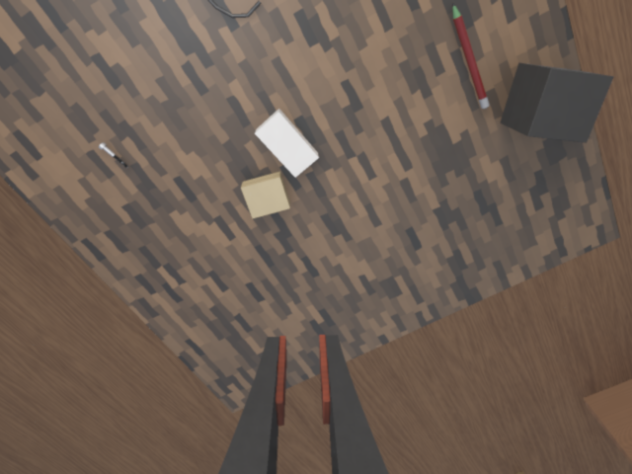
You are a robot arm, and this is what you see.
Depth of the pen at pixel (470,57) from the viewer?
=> 0.392 metres.
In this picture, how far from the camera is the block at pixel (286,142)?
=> 0.410 metres.
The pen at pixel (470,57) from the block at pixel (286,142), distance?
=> 0.191 metres.
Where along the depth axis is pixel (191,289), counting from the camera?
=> 0.503 metres.
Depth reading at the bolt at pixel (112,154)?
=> 0.418 metres.
